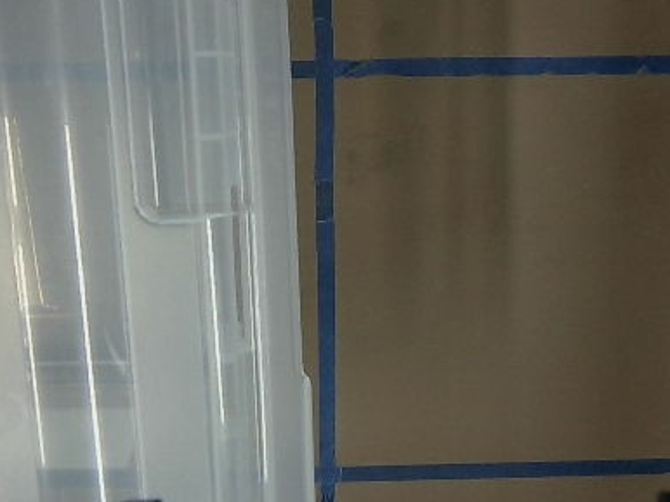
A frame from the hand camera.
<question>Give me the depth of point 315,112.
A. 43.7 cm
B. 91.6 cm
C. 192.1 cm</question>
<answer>A. 43.7 cm</answer>
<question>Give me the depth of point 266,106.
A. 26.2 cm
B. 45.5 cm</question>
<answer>A. 26.2 cm</answer>
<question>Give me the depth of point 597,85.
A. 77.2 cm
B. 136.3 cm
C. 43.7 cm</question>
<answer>C. 43.7 cm</answer>
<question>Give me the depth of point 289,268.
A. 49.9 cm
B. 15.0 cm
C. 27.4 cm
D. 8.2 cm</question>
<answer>C. 27.4 cm</answer>
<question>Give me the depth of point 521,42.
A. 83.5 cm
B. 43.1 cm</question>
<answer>B. 43.1 cm</answer>
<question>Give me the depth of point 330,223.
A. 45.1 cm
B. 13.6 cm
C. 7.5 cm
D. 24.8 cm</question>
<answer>A. 45.1 cm</answer>
